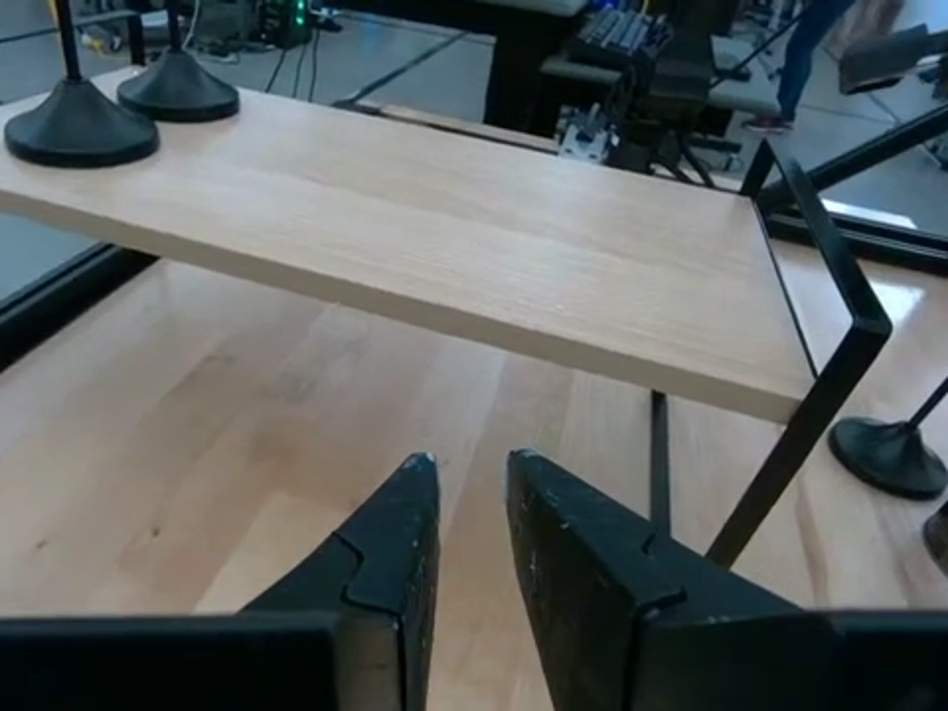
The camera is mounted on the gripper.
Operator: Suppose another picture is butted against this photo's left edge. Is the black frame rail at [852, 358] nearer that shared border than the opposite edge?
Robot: no
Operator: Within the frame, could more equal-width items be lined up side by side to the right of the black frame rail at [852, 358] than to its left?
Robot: no
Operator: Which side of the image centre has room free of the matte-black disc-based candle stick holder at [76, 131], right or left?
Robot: right
